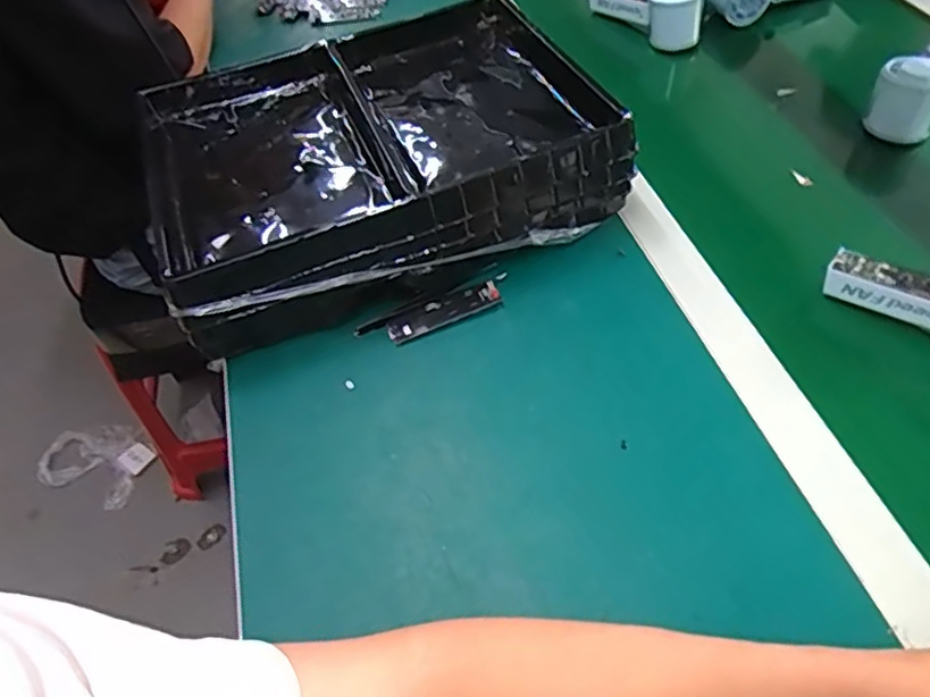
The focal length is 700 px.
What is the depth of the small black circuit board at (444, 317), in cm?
55.2
